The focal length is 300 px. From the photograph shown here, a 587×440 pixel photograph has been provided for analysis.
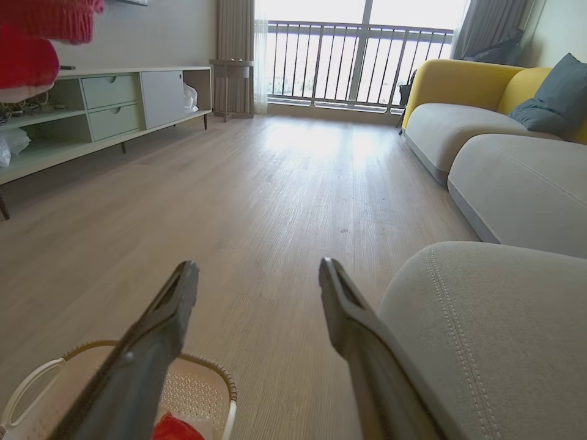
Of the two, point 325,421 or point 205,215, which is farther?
point 205,215

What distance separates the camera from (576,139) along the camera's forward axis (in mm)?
1466

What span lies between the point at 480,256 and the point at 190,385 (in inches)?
18.79

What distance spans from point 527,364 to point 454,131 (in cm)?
154.2

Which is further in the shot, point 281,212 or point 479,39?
point 479,39

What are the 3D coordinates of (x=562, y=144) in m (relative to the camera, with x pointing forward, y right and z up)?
(1.240, 1.013, 0.286)

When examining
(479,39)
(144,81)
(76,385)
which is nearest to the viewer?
(76,385)

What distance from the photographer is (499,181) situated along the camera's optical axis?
3.632 feet

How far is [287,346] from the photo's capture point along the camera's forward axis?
707 mm

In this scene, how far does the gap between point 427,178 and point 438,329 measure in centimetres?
163.6

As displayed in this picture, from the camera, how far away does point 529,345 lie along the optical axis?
0.317 m

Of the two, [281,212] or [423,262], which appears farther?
[281,212]

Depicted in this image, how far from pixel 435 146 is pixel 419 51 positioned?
2008 mm

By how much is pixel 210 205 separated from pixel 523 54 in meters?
2.996

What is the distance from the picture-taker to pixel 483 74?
7.525 ft

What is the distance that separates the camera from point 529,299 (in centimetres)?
37.8

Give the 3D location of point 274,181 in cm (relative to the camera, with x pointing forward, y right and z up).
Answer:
(162.6, -10.4, 20.6)

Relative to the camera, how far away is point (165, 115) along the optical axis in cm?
186.8

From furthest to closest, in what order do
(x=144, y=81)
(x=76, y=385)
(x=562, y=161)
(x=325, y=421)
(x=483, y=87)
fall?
(x=483, y=87)
(x=144, y=81)
(x=562, y=161)
(x=325, y=421)
(x=76, y=385)

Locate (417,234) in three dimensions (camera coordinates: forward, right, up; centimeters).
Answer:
(125.5, 47.9, -5.7)

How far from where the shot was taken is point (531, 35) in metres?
2.627

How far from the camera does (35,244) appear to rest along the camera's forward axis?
36.56 inches

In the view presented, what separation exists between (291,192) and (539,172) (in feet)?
2.981
